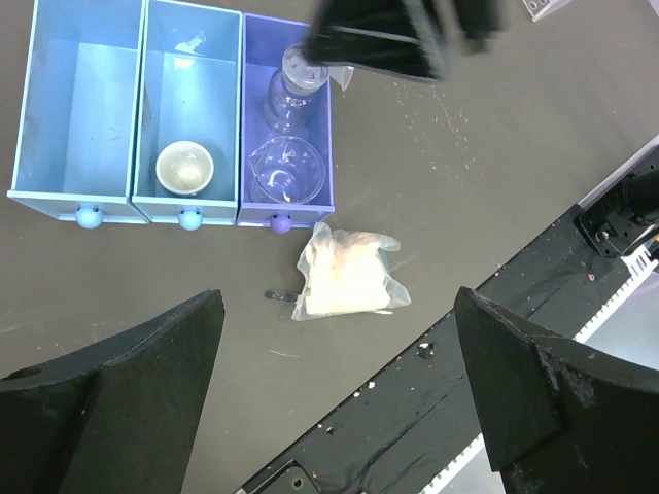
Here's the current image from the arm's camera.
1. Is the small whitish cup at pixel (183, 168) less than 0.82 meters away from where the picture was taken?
yes
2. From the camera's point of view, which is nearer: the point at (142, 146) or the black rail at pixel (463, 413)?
the point at (142, 146)
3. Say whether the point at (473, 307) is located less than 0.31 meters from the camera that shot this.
yes
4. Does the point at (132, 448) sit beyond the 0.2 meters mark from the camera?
no
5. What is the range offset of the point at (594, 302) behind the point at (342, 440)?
0.100 meters
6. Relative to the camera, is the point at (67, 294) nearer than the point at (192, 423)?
no
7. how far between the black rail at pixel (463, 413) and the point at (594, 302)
0.216 meters
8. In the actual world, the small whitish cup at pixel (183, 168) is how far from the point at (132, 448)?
0.287 meters
